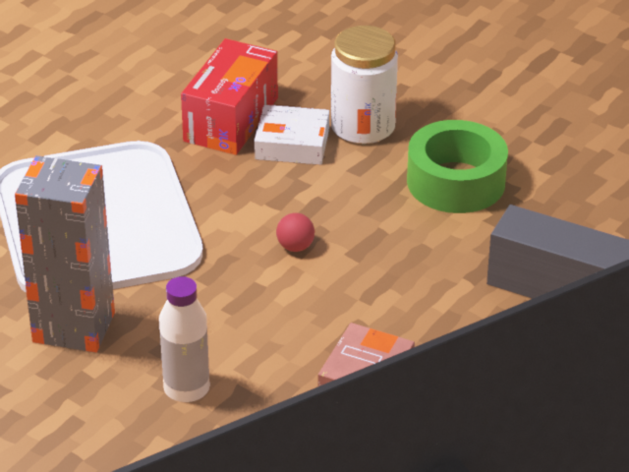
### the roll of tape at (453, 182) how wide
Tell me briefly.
Maybe 0.4 feet.

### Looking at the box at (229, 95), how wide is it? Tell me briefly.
It measures about 0.3 feet.

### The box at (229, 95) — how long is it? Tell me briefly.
0.5 feet, roughly.

